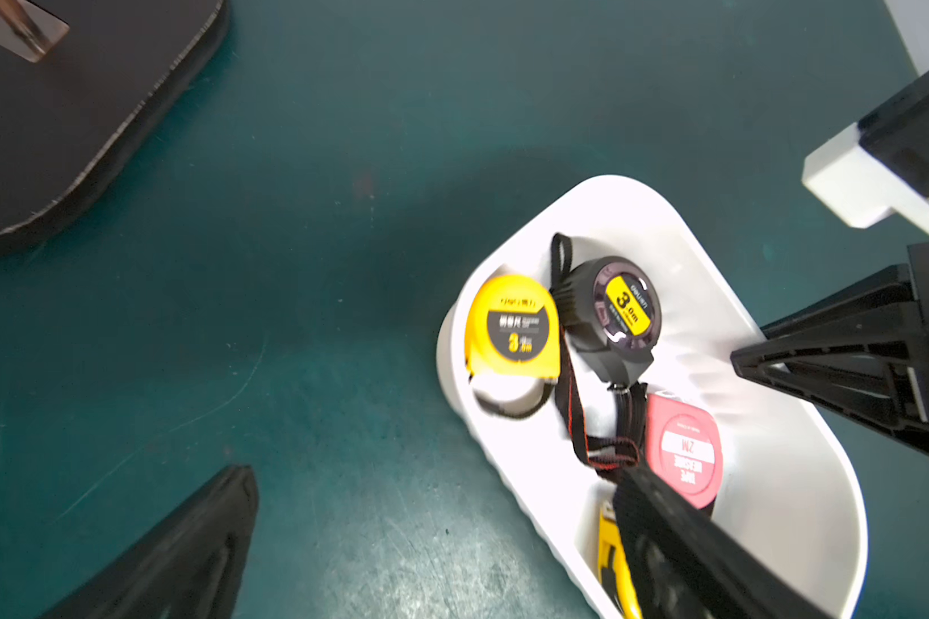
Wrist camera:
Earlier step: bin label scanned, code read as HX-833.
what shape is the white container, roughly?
Long, with rounded ends
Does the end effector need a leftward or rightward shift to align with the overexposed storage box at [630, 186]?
right
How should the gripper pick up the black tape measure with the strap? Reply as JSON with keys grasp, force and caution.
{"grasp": "close on opposite sides of the hard case", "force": "moderate", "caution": "lift slowly so the strap doesn't snag on the other items"}
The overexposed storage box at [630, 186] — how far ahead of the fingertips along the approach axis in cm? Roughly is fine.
about 14 centimetres
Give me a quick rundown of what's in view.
A white plastic container holding several tape measures sits on a scuffed dark green surface. Dark gripper fingers show along the bottom, and another black and white gripper-like device reaches in from the right. Part of a black rounded base is in the top left corner.
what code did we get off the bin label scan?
The bin label scan read HX-833.
